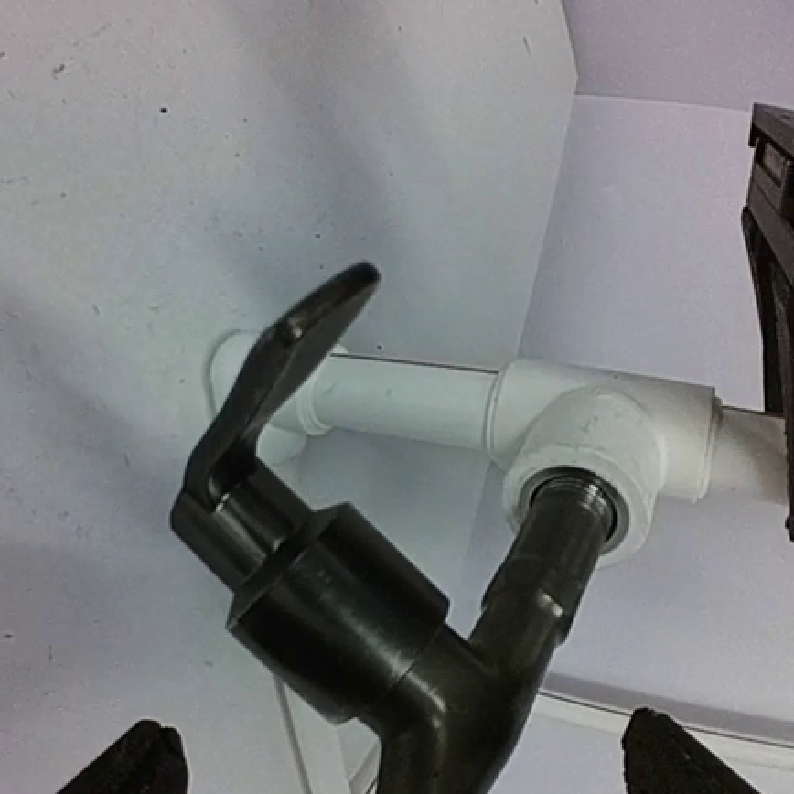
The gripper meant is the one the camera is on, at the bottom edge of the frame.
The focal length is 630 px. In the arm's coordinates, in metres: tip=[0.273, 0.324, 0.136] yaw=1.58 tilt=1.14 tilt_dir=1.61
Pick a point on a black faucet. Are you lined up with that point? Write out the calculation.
Black faucet: pixel (359, 613)
Spot straight below the gripper: (414, 755)
Gap right in the image ≈ 0.009 m, after correcting for the viewing angle (in raw pixels, the point is left of the landing spot)
Gap up in the image ≈ 0.019 m
Image right, in the arm's axes = (cos(yaw), sin(yaw)) = (cos(1.58), sin(1.58)) = (-0.009, 1.000)
Image up, in the arm's axes = (-sin(yaw), cos(yaw)) = (-1.000, -0.009)
Move = gap right × image right + gap up × image up = 0.009 × (-0.009, 1.000) + 0.019 × (-1.000, -0.009) = (-0.019, 0.009) m
Goal = tip + move = (0.273, 0.324) + (-0.019, 0.009) = (0.254, 0.333) m
Distance to move = √((-0.019)² + 0.009²) = 0.021 m
Lined up (within 0.02 m)? 0.021 ≥ 0.02, so no
